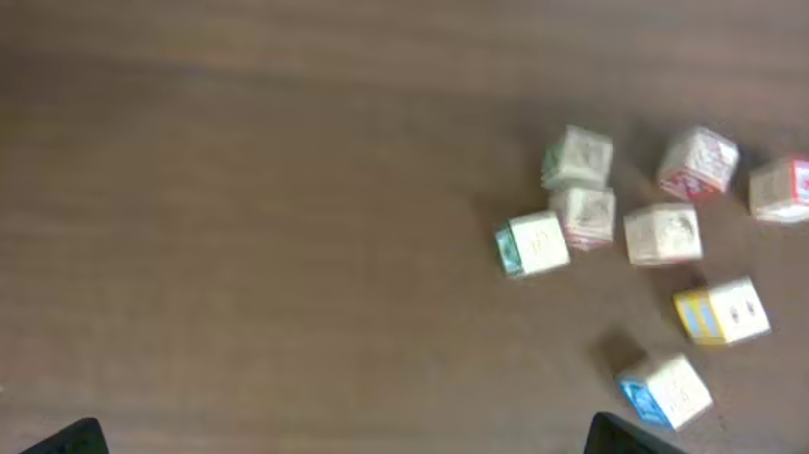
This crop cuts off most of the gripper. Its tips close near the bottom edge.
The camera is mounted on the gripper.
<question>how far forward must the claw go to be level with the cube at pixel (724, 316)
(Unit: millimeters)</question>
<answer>183 millimeters</answer>
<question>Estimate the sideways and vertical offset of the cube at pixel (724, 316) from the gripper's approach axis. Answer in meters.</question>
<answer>right 0.229 meters, then down 0.083 meters</answer>
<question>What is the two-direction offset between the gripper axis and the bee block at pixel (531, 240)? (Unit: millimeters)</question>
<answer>right 111 millimeters, then down 42 millimeters</answer>
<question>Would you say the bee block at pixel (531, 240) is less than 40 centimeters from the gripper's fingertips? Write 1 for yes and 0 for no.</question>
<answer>1</answer>
